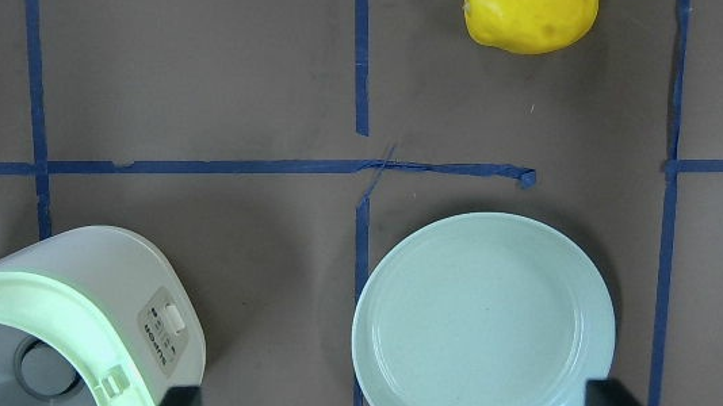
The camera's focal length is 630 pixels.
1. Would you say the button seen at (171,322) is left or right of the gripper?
Left.
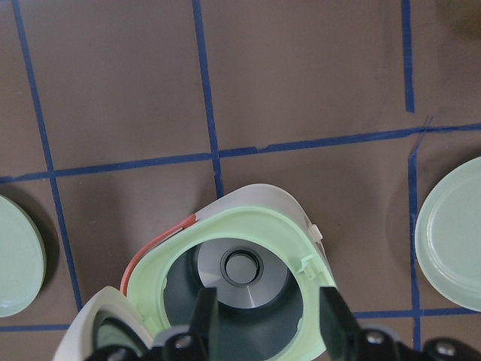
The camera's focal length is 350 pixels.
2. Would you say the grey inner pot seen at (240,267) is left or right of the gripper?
Left.
